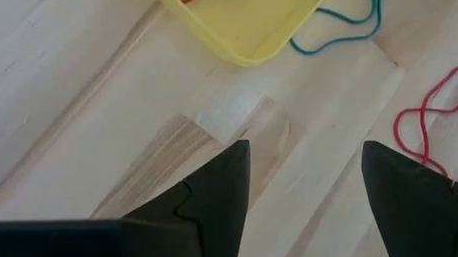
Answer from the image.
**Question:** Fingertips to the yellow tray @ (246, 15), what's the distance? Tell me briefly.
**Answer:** The yellow tray @ (246, 15) sits 16.2 centimetres from the gripper's fingertips.

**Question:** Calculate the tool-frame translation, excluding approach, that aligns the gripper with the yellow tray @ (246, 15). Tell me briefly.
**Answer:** It's 3.5 centimetres to the left and 3.0 centimetres up.

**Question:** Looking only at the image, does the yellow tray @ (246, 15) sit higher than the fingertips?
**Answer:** Yes.

